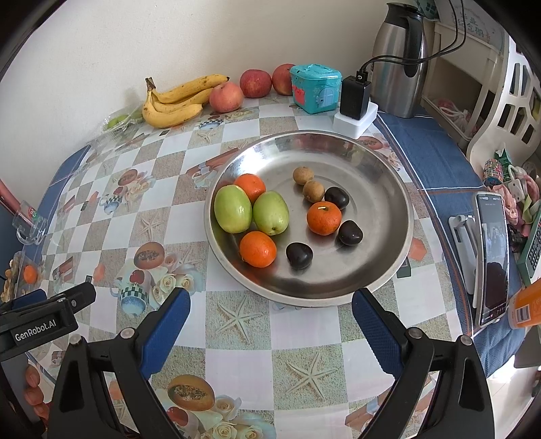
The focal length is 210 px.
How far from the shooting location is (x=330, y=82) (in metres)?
0.29

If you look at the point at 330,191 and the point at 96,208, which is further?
the point at 96,208

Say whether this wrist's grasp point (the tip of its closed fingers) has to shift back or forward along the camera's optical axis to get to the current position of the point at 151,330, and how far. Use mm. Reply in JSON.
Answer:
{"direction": "back", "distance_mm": 61}

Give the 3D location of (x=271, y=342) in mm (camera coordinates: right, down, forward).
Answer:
(1, 104, 177)

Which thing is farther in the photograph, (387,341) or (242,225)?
(242,225)

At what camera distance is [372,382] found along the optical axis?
140 millimetres

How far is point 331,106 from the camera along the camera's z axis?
1.105 ft

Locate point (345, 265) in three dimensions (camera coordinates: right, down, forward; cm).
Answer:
(7.9, 3.4, 20.5)

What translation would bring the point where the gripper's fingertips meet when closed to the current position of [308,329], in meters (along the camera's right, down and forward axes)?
(0.036, 0.055, 0.050)

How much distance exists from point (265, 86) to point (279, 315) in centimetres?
44.3

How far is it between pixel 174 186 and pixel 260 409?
0.31 meters

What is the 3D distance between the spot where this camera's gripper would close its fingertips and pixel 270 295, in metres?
0.04

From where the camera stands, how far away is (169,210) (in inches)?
10.61

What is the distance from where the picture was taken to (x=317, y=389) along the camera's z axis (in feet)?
0.48

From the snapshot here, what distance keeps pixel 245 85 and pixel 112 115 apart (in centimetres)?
44.9

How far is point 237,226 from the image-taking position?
0.21m

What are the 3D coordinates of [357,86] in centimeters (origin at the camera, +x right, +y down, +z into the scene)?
(13.0, -21.5, 22.9)

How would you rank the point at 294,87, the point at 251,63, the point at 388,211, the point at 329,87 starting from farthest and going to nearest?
the point at 251,63, the point at 294,87, the point at 329,87, the point at 388,211

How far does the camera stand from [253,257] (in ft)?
0.63

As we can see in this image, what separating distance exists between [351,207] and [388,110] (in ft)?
0.99

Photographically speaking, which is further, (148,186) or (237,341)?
(148,186)

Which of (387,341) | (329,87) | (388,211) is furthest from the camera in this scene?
(329,87)

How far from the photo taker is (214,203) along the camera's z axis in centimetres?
21.1

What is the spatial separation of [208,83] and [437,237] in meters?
0.52

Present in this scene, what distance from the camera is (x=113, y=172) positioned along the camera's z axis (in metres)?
0.35

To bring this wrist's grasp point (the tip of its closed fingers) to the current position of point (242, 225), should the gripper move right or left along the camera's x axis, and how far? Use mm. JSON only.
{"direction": "left", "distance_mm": 28}

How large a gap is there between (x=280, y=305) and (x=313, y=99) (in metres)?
0.34
